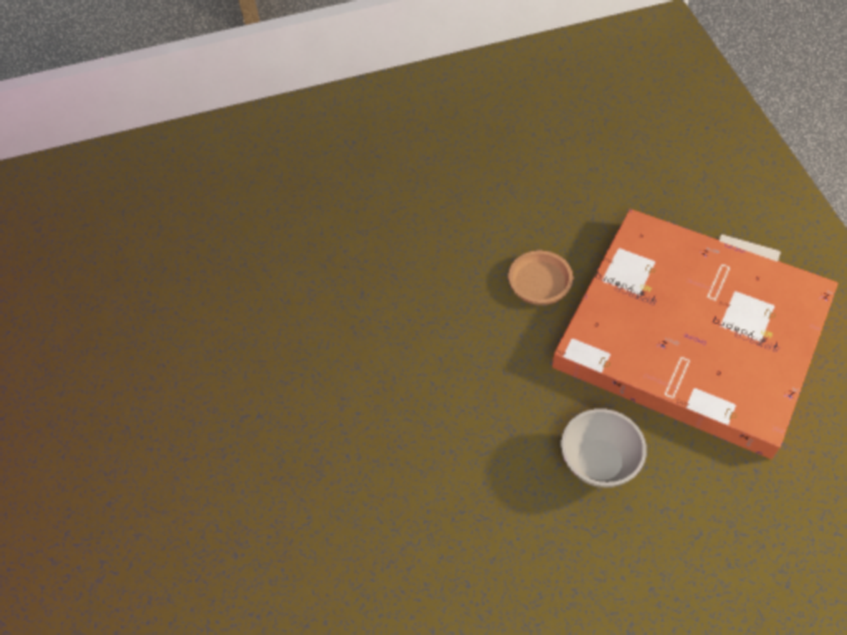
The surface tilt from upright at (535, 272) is 89 degrees.
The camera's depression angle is 57 degrees.
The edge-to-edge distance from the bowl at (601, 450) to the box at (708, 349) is 4.3 cm.
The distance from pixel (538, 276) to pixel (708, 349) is 21.4 cm.
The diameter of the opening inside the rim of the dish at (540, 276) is 6.6 cm.
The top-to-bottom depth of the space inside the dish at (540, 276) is 1.1 cm.
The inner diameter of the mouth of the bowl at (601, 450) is 7.8 cm.
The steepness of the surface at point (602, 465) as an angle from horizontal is 0 degrees.
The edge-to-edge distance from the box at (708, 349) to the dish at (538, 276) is 2.2 cm.
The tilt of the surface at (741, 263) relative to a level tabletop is 0 degrees.
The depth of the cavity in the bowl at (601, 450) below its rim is 3.2 cm.
